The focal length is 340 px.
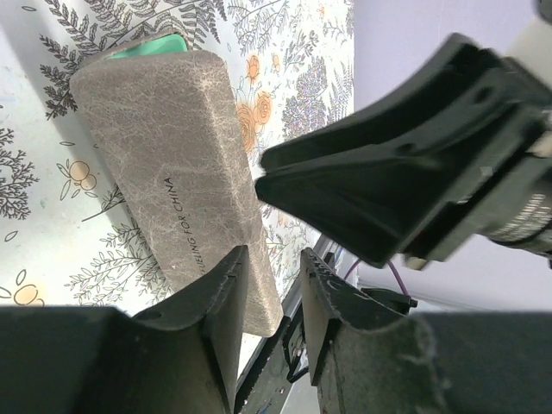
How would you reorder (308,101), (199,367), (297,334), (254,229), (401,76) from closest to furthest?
1. (199,367)
2. (254,229)
3. (308,101)
4. (297,334)
5. (401,76)

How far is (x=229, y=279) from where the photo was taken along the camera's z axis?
10.1cm

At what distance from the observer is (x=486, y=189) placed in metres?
0.14

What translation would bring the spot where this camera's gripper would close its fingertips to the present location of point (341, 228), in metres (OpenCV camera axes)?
(0.036, -0.009, 0.030)

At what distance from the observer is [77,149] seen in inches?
6.33

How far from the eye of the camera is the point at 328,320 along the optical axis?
0.228ft

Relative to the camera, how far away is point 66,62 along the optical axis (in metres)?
0.15

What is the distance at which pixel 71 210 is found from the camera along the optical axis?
0.533 ft

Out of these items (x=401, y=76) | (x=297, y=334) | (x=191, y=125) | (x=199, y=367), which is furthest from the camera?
(x=401, y=76)

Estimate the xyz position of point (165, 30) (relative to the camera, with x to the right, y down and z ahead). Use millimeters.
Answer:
(-67, -107, 198)

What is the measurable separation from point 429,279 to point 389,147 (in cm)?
69.1

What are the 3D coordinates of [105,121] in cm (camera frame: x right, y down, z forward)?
(-7.4, -3.8, 14.3)

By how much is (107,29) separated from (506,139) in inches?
7.33

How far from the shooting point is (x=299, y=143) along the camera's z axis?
0.19 m

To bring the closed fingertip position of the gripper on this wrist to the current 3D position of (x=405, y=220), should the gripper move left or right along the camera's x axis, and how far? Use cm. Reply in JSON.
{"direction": "right", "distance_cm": 6.5}

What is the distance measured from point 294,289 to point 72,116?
14.40 inches

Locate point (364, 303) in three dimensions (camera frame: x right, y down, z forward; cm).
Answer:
(2.2, 2.3, 8.3)

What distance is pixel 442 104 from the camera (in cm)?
16.5

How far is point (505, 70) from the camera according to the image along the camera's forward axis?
5.11 inches

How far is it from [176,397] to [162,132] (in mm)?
104

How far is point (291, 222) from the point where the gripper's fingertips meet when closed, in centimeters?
27.0

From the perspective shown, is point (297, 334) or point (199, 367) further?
point (297, 334)

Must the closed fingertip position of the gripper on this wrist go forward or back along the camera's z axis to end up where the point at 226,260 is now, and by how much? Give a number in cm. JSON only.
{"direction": "back", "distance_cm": 2.8}

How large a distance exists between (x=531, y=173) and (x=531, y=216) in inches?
1.26

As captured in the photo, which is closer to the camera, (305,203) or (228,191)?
(228,191)

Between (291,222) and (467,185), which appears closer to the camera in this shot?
(467,185)

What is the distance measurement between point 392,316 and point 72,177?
157mm
